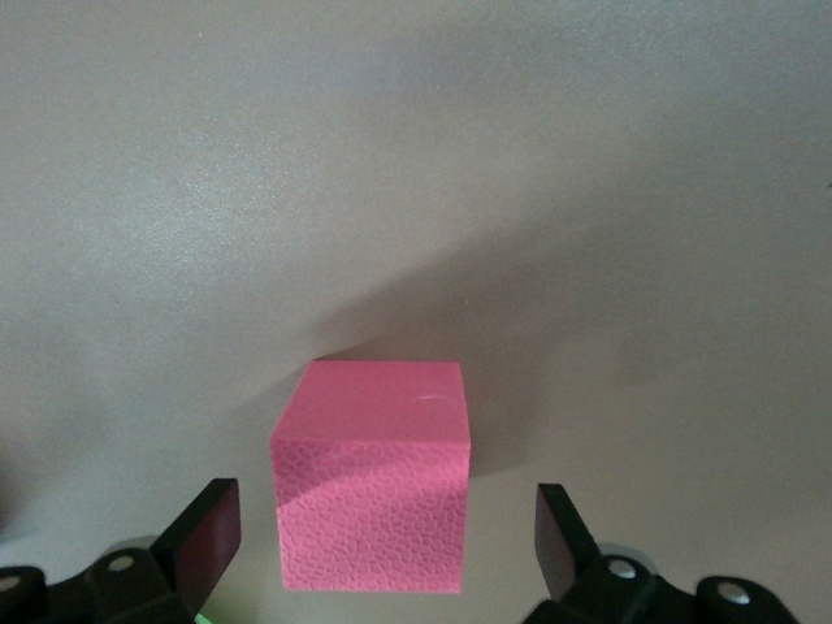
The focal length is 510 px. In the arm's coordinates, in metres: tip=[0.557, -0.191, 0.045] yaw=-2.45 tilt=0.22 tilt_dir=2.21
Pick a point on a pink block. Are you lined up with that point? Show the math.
Pink block: pixel (371, 441)
Where the gripper would land: (388, 508)
Offset right in the image ~ -0.003 m
Offset up in the image ~ 0.029 m
Image right, in the arm's axes = (cos(yaw), sin(yaw)) = (cos(-2.45), sin(-2.45)) = (-0.770, -0.638)
Image up, in the arm's axes = (-sin(yaw), cos(yaw)) = (0.638, -0.770)
Move = offset right * image right + offset up * image up = -0.003 * (-0.770, -0.638) + 0.029 * (0.638, -0.770) = (0.021, -0.020) m
Goal = tip + move = (0.557, -0.191) + (0.021, -0.020) = (0.578, -0.211) m
Length of the move = sqrt(0.021**2 + (-0.020)**2) = 0.029 m
Lined up (within 0.02 m)? 0.029 >= 0.02, so no
